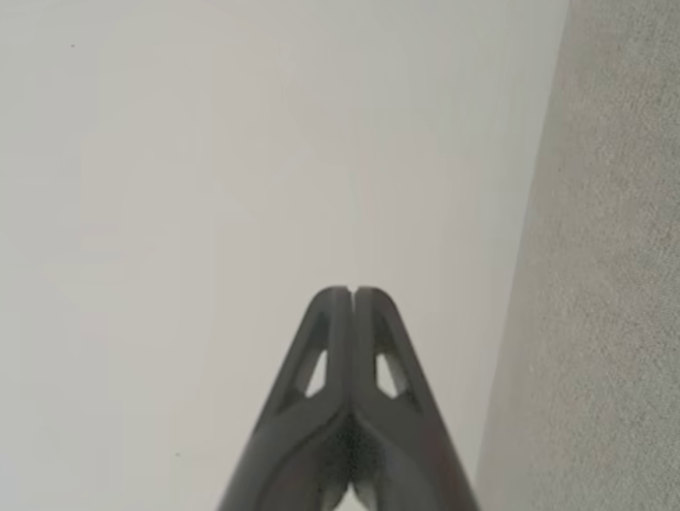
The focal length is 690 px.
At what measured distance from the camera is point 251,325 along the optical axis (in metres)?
0.680

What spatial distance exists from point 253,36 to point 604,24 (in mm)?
325

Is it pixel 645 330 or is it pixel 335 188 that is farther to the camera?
pixel 335 188

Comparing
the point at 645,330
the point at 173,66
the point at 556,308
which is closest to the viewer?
the point at 645,330

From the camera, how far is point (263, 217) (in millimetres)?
627

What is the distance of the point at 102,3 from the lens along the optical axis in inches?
21.24

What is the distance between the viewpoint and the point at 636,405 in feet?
0.930

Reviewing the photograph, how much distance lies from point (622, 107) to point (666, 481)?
15.0 cm

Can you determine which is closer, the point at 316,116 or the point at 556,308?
the point at 556,308

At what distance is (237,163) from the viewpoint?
1.994 ft

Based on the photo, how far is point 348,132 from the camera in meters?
0.587

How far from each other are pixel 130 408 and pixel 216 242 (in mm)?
220

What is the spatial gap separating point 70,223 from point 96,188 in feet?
0.145

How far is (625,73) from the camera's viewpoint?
11.33 inches

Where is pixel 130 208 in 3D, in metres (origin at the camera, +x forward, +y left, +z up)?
(0.630, 0.193, 0.044)

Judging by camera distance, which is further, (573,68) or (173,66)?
(173,66)

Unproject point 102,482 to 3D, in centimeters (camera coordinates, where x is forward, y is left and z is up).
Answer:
(78.3, 26.2, -24.9)

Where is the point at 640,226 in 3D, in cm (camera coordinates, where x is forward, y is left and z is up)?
(27.7, -12.2, 1.2)

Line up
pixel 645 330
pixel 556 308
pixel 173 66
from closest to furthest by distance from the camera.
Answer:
pixel 645 330 → pixel 556 308 → pixel 173 66

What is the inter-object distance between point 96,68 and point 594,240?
17.00 inches

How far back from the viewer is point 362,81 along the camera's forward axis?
1.855ft

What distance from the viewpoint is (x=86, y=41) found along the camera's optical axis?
553 millimetres
